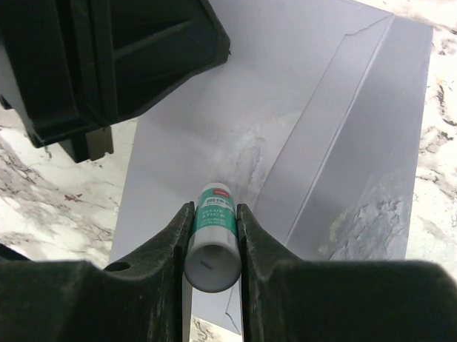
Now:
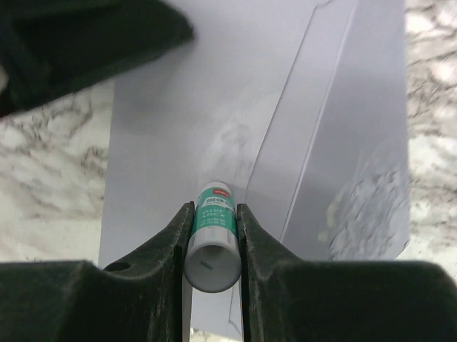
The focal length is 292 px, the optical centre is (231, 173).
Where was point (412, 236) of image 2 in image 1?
out of view
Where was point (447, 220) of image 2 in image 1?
out of view
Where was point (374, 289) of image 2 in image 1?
on the gripper
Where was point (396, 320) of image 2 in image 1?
on the gripper
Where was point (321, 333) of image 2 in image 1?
on the gripper
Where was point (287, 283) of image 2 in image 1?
on the gripper
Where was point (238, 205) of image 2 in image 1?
on the gripper
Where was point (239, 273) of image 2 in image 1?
on the gripper
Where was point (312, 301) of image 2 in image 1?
on the gripper
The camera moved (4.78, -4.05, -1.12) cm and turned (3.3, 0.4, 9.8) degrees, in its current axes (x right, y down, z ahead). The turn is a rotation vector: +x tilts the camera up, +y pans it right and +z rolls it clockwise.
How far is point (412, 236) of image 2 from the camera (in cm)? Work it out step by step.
Same point in image 1: out of view, so can't triangulate
Depth by eye ≈ 16.5 cm
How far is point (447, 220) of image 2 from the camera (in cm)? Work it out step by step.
Same point in image 1: out of view, so can't triangulate
Depth by eye ≈ 16.0 cm
